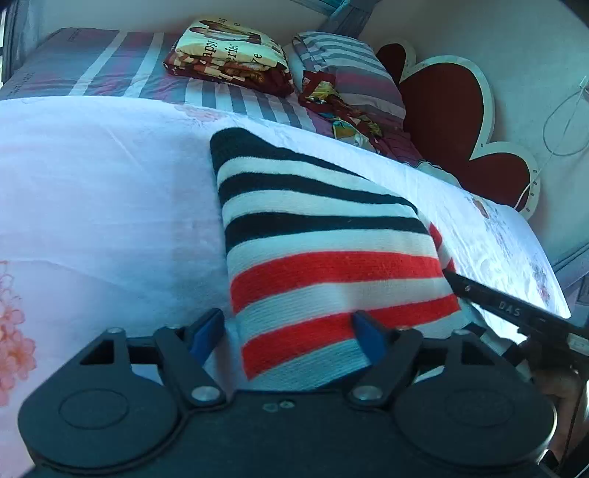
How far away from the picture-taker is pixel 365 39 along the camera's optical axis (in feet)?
4.302

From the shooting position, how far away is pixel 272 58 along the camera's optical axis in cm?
84.3

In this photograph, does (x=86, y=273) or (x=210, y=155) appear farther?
(x=210, y=155)

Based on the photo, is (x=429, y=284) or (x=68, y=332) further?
(x=429, y=284)

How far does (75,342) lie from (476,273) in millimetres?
454

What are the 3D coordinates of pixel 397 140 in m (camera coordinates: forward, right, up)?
(1.183, 0.526, 0.533)

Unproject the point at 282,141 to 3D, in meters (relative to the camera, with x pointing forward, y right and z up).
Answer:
(0.275, -0.007, 0.116)

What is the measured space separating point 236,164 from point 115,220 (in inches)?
3.41

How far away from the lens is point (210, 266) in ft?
0.531

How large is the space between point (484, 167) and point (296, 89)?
909mm

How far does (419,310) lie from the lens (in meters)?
0.160

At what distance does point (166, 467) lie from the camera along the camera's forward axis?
37 millimetres

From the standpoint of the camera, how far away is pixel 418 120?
4.057ft

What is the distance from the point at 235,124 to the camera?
0.840ft

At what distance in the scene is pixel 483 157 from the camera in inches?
37.71

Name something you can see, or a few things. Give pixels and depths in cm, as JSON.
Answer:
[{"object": "white floral bed sheet", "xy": [92, 184], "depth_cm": 14.7}, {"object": "knit garment", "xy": [324, 235], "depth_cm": 15.2}, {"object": "striped pillow", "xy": [346, 66], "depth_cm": 99.1}, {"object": "red heart-shaped headboard", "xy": [453, 121], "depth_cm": 106.6}, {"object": "folded printed blanket", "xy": [228, 55], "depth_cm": 77.1}]

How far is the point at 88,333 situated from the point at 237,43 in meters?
1.119

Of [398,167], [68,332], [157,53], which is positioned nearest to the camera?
[68,332]
